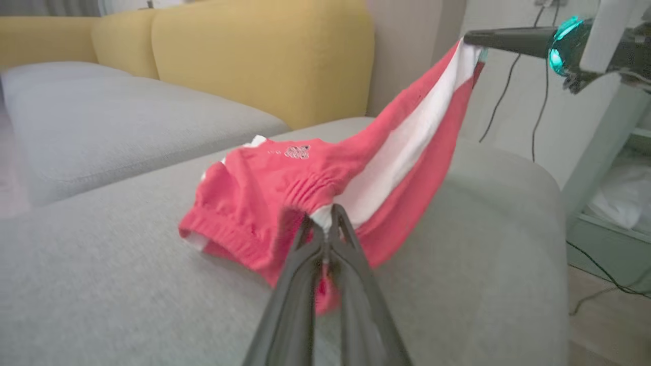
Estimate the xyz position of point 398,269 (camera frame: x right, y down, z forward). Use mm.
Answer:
(62, 64, 210)

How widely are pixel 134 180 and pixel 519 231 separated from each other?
1.553 feet

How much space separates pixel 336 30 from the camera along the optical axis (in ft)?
2.169

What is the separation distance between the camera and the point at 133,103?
2.180ft

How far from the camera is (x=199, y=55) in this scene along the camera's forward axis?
98.5cm

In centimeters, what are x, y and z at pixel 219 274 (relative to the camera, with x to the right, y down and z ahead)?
(-8.1, 6.1, 18.8)

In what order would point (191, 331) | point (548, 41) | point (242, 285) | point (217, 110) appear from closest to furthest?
1. point (191, 331)
2. point (242, 285)
3. point (548, 41)
4. point (217, 110)

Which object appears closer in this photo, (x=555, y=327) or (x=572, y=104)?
(x=555, y=327)

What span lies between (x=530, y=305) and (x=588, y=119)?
94.1 centimetres

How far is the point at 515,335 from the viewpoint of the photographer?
0.593 feet

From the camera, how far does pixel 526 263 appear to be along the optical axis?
24.4 cm

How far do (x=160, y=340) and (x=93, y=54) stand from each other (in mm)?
2762

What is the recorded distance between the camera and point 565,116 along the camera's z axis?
2.622ft

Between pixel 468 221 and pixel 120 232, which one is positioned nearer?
pixel 120 232

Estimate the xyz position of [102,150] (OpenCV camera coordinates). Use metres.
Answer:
(-0.418, -0.083, 0.449)

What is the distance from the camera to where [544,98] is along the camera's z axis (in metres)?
0.819

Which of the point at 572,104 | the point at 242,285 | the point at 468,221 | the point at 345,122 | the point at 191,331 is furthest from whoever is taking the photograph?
the point at 572,104

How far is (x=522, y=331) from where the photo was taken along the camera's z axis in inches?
7.27

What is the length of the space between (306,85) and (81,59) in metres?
2.321

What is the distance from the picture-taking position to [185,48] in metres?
1.035

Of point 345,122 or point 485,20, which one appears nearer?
point 345,122

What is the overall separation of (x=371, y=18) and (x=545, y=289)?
0.842 m

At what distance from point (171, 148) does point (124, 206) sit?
0.286 metres
